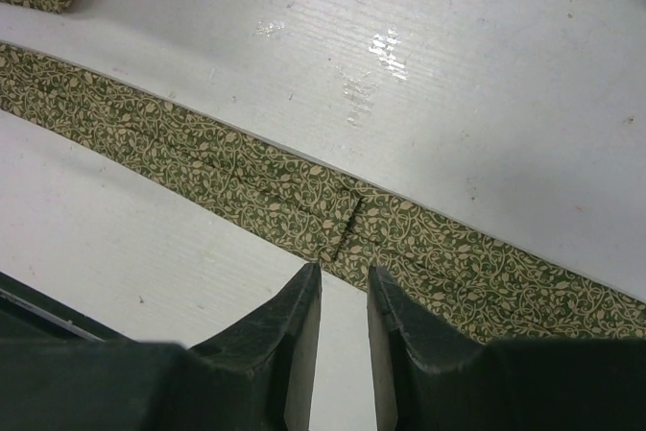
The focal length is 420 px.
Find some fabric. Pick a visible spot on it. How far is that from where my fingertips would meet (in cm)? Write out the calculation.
Where the fingertips would meet: at (342, 272), depth ≈ 14.9 cm
Fabric: at (346, 226), depth ≈ 26.6 cm
Forward = object depth - fingertip depth = 26.6 - 14.9 = 11.7 cm
Right of the fingertips ≈ 0.1 cm
Down from the fingertips ≈ -1.5 cm
Distance = √(forward² + right² + down²) = √(11.7² + 0.1² + (-1.5)²) = 11.8 cm
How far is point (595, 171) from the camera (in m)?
0.230
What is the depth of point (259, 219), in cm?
27.8
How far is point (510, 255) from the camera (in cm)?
24.9
